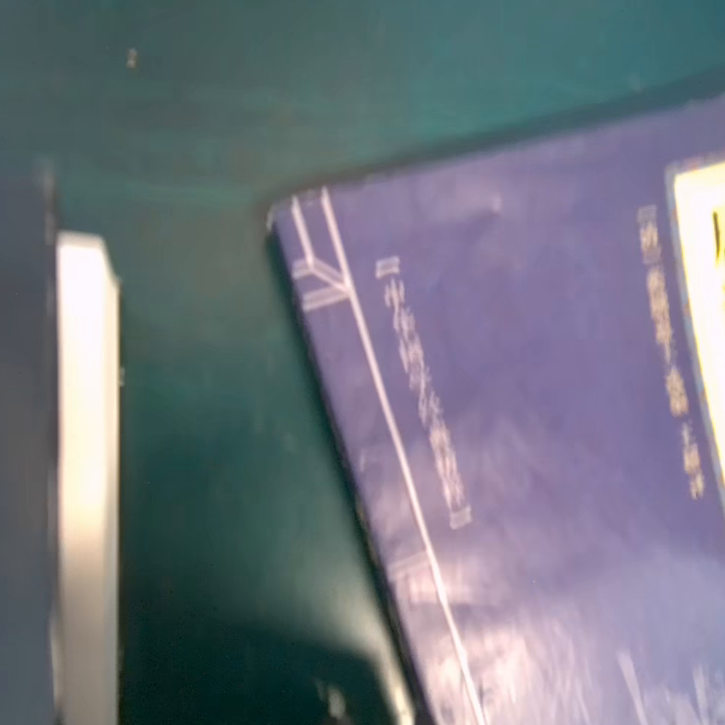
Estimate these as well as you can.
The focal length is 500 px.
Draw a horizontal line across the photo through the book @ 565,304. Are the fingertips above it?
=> No.
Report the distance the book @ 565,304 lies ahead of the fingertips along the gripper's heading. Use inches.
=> Estimated 1.7 in.
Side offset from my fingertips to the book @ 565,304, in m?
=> Around 0.040 m right.
